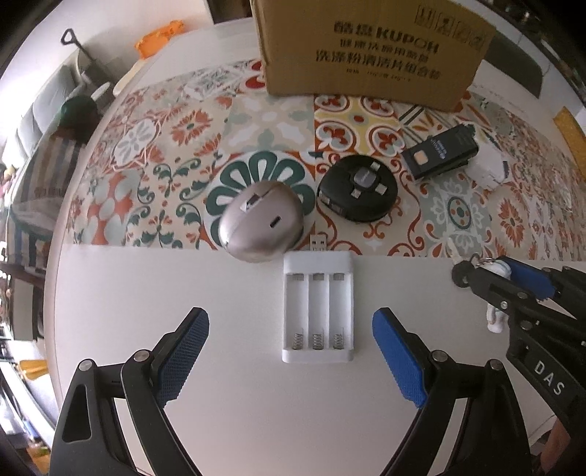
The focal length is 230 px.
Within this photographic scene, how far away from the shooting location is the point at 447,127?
7.42 inches

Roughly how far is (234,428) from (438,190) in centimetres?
26.7

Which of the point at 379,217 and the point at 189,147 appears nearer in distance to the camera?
the point at 379,217

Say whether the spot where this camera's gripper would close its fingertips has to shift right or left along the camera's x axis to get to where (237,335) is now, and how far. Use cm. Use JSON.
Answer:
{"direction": "left", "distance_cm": 3.8}

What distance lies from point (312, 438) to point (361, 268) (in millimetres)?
139

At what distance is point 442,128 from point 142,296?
0.35 metres

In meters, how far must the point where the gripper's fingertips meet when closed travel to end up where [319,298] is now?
0.03

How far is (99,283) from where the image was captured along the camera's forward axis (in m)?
0.17

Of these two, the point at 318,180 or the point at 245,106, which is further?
the point at 245,106

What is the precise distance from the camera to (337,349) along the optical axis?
131mm

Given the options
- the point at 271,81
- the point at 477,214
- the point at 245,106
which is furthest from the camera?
the point at 245,106

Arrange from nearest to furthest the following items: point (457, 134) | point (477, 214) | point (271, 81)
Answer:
point (457, 134)
point (477, 214)
point (271, 81)

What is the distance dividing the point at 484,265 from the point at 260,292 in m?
0.20

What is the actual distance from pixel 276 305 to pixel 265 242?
1.83 inches

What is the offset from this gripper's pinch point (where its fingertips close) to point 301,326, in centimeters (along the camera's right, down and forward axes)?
(0.7, 1.7, 1.4)

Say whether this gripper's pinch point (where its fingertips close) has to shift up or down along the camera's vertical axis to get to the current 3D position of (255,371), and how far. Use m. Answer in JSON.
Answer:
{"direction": "down", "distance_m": 0.053}

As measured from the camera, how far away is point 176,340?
0.08 m

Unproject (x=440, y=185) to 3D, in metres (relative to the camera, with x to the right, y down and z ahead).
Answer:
(0.139, -0.059, 0.170)

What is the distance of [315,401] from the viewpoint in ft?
0.44

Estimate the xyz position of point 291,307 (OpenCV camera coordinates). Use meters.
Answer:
(0.001, 0.039, 0.148)

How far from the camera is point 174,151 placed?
199 mm

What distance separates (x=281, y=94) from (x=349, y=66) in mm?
80

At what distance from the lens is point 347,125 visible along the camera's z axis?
0.629ft

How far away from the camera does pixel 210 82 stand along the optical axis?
0.757 ft

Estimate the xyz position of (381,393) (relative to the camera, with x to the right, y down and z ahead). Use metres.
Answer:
(0.067, 0.107, 0.132)

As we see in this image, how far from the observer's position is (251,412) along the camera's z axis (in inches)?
5.29
